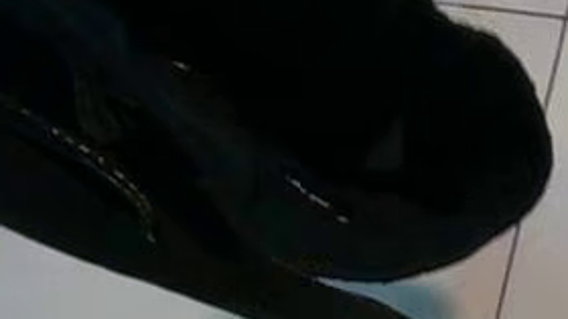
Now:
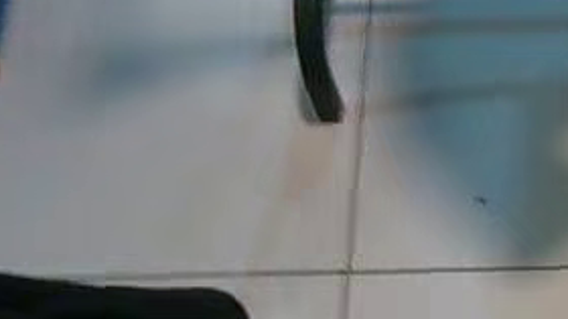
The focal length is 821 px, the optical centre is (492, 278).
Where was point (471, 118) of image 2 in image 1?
out of view
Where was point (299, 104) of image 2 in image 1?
out of view
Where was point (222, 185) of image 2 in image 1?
out of view
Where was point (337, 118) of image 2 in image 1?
out of view
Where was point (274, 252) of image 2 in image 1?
out of view
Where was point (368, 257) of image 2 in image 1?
out of view
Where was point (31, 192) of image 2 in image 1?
out of view
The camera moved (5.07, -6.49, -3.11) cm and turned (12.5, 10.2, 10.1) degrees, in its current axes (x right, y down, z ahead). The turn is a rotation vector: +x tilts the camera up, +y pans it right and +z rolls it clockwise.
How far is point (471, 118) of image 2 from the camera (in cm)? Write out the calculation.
Same point in image 1: out of view, so can't triangulate
Depth by eye ≈ 90.3 cm
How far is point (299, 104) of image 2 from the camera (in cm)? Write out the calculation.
Same point in image 1: out of view, so can't triangulate
Depth by eye ≈ 92.5 cm
